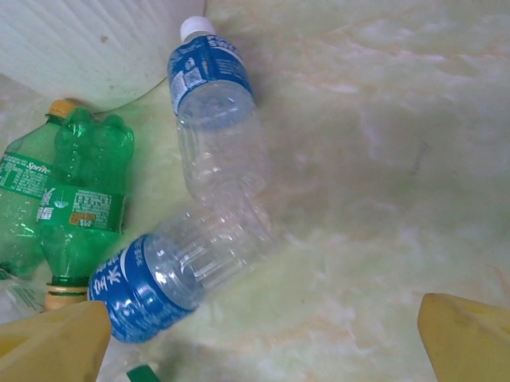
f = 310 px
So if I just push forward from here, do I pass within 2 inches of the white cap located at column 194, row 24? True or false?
False.

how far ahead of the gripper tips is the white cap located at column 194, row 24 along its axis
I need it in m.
0.228 meters.

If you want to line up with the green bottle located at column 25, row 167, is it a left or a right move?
Left.

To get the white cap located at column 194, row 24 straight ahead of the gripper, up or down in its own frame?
Up.

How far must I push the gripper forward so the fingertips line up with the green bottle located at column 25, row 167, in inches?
6.7 inches.

